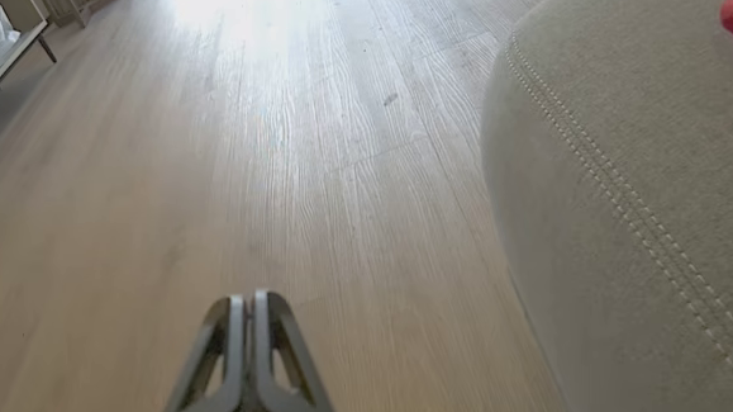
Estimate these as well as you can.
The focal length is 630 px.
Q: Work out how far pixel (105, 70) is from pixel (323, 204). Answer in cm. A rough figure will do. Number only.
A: 147
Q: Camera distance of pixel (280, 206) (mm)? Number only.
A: 1041
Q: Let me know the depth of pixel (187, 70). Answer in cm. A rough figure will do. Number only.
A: 177
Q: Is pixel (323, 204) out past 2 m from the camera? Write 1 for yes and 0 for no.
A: 0
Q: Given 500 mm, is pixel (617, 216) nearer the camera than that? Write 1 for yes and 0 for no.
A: 1
